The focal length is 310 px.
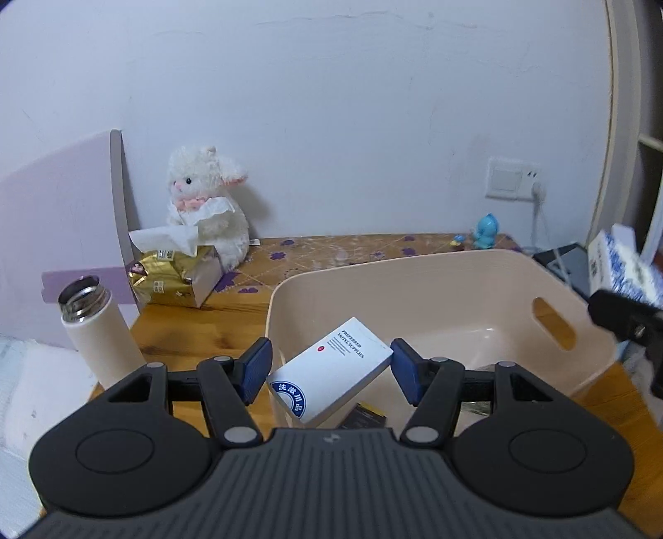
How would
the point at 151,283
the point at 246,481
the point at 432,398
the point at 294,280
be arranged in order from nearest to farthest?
1. the point at 246,481
2. the point at 432,398
3. the point at 294,280
4. the point at 151,283

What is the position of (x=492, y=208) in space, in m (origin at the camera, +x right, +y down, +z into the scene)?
(0.355, -0.137, 0.611)

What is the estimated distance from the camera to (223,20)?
40.2 centimetres

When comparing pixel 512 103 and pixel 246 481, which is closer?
pixel 246 481

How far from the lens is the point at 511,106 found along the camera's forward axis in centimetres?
49.1

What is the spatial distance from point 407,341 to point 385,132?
38.4 cm

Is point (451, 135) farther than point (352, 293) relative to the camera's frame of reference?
Yes

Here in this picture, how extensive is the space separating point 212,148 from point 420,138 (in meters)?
0.382

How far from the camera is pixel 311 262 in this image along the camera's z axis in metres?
0.546

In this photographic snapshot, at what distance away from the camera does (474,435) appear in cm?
5.5

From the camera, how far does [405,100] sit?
0.499 metres

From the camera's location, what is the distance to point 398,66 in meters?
0.465

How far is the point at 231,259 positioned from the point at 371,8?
52.7 cm

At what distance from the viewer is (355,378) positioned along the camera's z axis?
131 mm

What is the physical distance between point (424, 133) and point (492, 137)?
153 mm

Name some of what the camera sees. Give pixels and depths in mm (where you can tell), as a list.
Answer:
- white box (332, 369): 135 mm
- open flask (97, 332): 219 mm
- blue-patterned pack (618, 265)
- beige bin (435, 286): 337 mm
- bench (207, 328): 403 mm

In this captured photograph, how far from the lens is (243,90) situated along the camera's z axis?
481 millimetres

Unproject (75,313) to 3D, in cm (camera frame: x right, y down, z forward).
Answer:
(-23.3, 4.0, 20.7)
